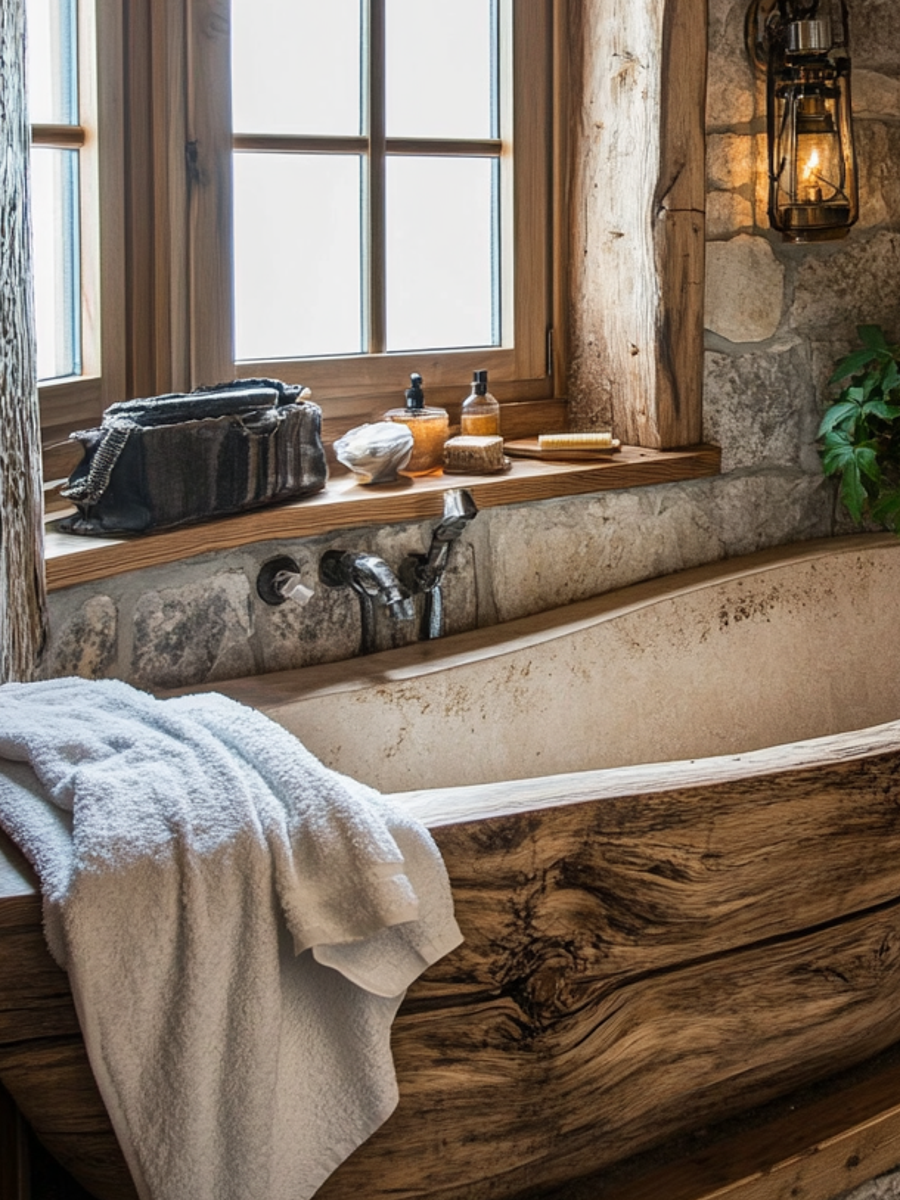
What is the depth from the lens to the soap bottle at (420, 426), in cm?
237.5
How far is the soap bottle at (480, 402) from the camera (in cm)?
244.5
